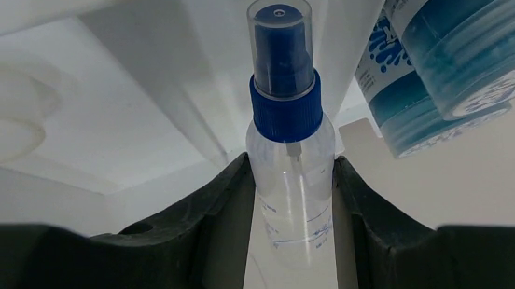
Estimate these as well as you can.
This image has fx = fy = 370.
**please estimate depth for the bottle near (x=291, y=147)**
4.5 in

